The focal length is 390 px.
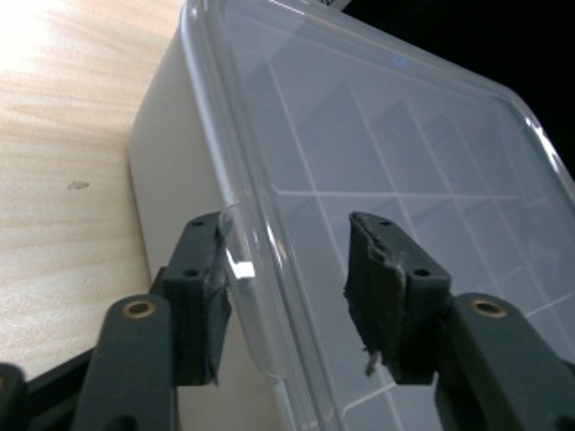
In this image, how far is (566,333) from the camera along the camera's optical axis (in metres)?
0.27

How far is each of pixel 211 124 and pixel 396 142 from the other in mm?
158

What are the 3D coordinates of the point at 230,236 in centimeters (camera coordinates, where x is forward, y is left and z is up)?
(8.8, 1.3, -0.5)

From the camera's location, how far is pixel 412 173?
22.9 cm

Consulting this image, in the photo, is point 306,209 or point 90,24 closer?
point 306,209

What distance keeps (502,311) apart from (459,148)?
0.22 metres

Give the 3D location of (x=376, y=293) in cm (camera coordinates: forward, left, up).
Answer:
(8.3, -1.8, -1.6)

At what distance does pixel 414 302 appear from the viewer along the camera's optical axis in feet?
0.24

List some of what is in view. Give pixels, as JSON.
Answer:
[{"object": "see-through lid", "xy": [415, 169]}]

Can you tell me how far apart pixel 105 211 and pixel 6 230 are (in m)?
0.04

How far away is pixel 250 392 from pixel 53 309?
9.2 centimetres

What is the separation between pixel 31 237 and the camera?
0.461 feet

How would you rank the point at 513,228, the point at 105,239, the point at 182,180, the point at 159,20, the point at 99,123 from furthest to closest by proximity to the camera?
the point at 513,228
the point at 159,20
the point at 99,123
the point at 105,239
the point at 182,180

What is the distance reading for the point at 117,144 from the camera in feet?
0.59

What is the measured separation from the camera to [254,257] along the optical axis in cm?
8.4

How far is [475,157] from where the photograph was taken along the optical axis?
0.904 feet

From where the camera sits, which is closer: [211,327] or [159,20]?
[211,327]

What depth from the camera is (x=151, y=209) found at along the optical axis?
155 millimetres
